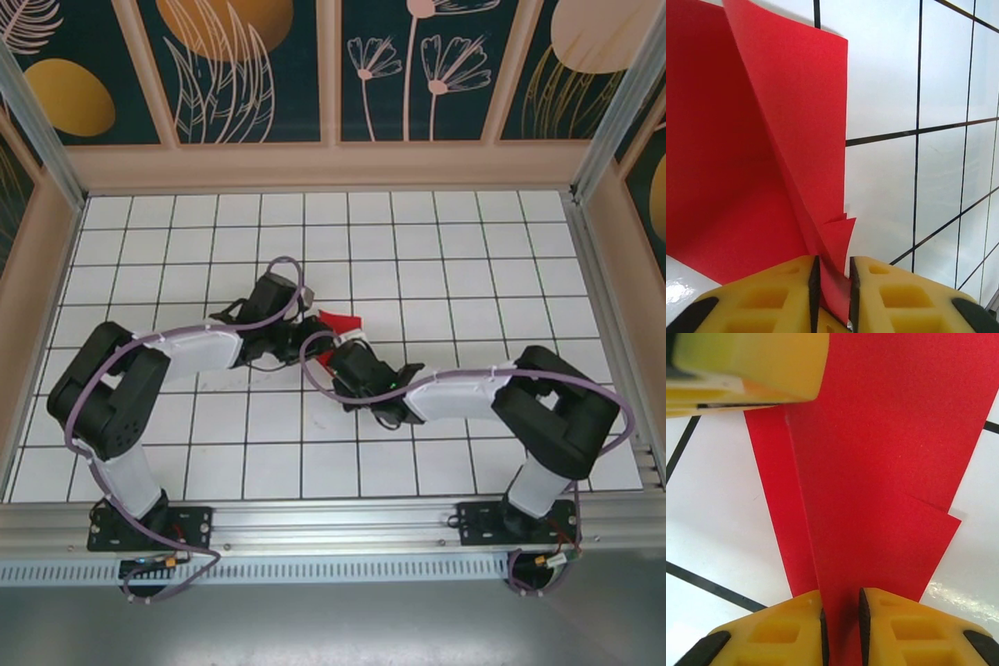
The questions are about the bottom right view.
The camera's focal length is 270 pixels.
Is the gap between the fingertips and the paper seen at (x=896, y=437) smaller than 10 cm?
Yes.
